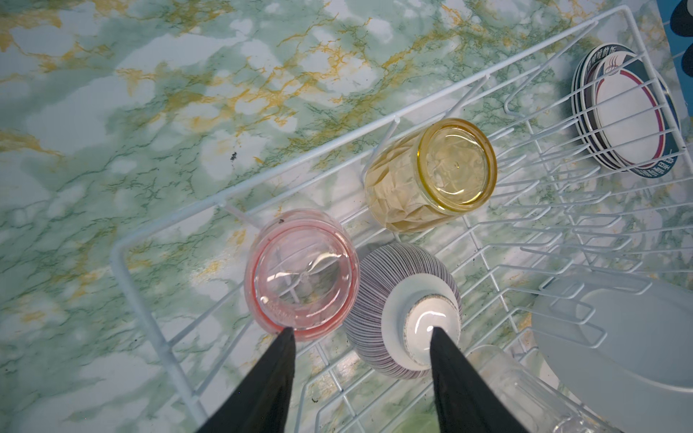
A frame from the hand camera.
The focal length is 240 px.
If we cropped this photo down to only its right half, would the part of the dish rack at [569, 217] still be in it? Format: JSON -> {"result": "yes"}
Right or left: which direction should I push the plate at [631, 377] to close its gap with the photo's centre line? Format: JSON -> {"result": "left"}
